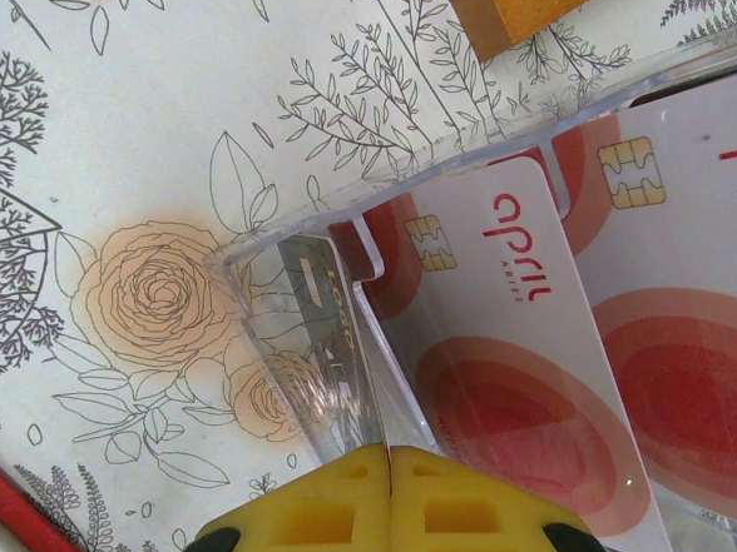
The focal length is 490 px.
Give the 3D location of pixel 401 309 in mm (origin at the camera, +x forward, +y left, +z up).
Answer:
(105, -7, -7)

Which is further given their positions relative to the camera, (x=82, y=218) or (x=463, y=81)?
(x=463, y=81)

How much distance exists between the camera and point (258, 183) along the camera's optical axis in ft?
0.429

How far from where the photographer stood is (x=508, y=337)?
3.52 inches

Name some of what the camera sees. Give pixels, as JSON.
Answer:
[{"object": "clear plastic stand", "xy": [292, 253]}]

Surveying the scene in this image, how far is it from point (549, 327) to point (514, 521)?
0.107ft

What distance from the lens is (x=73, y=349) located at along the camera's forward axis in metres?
0.123

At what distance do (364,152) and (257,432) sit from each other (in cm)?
8.5

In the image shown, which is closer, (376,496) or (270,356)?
(376,496)

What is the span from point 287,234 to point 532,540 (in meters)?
0.088

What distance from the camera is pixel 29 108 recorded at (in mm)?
114

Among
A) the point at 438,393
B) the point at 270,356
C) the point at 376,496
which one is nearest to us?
the point at 376,496

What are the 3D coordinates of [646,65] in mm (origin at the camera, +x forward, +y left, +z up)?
(158, -92, 69)

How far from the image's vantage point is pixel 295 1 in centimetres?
12.8

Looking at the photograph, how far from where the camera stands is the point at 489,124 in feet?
0.480

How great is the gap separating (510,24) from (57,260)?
0.129 meters

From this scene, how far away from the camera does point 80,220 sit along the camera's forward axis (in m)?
0.120

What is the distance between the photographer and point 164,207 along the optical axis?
0.410 feet
